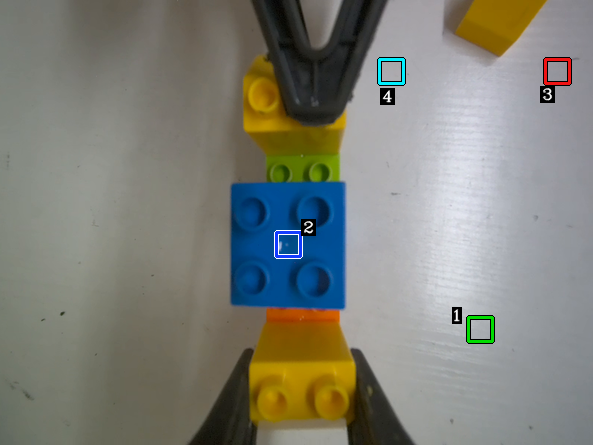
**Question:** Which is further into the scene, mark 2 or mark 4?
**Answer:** Mark 4.

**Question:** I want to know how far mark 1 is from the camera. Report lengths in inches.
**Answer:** Roughly 5.8 in.

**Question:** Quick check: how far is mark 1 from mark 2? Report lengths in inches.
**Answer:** Roughly 5.7 in.

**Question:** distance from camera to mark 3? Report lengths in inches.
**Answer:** Roughly 5.7 in.

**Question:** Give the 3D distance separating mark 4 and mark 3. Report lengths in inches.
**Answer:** Roughly 3.8 in.

